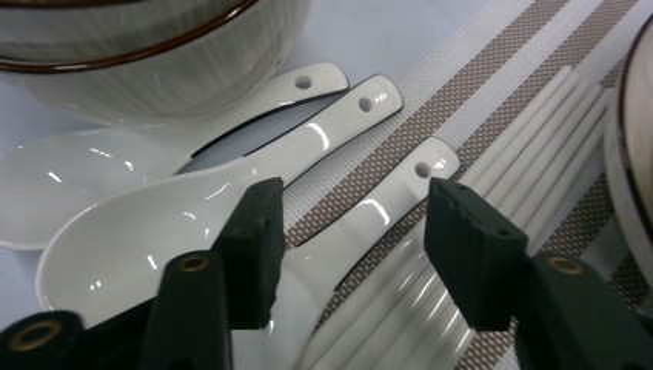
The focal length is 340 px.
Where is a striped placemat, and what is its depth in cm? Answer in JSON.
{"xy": [468, 90], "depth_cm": 14.1}
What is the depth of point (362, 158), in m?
0.131
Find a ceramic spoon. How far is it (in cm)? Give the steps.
Location: (107, 255)
Edge pixels: (41, 305), (382, 77)
Apparent size = sqrt((382 - 41)**2 + (305 - 77)**2) = 410 px
Physical size ~ 13.2 cm
Depth = focal length * physical size / apparent size = 340 * 13.2 / 410 = 10.9 cm
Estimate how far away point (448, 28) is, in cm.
15.2
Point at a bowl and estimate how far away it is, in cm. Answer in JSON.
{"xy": [173, 82], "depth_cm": 8.2}
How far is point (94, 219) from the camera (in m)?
0.103
